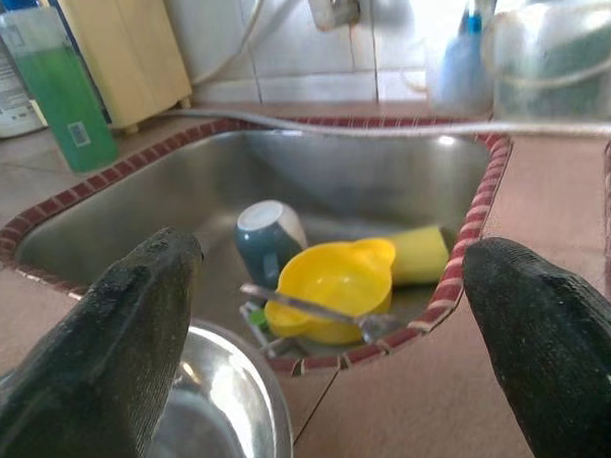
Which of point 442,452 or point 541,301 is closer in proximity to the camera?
point 541,301

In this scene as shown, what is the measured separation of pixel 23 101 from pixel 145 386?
0.824 metres

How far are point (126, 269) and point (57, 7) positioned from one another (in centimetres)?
54.4

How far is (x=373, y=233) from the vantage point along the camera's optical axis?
0.505 metres

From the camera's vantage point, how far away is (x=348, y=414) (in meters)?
0.165

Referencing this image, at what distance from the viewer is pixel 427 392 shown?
0.166 metres

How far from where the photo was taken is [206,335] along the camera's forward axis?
0.562 ft

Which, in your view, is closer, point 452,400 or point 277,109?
point 452,400

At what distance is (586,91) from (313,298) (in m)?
0.285

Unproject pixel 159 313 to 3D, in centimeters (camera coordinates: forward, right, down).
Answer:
(7.4, -2.7, 1.6)

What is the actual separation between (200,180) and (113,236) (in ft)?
0.462

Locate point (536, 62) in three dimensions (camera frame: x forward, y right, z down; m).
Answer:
(0.317, 0.182, -0.132)

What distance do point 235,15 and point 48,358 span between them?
60.1 centimetres

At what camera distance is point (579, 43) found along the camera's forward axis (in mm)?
300

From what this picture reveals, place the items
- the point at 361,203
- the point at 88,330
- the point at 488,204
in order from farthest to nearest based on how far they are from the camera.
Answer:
the point at 361,203 > the point at 488,204 > the point at 88,330

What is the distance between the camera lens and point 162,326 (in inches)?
2.98

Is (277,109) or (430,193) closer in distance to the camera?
(430,193)

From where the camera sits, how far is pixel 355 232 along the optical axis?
0.516 meters

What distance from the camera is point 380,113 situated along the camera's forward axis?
0.473 metres

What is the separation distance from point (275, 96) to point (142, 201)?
0.246m

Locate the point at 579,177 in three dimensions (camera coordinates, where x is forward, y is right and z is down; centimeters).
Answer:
(28.3, 19.3, -3.6)

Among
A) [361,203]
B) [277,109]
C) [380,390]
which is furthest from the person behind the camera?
[277,109]

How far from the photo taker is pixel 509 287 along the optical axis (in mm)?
80
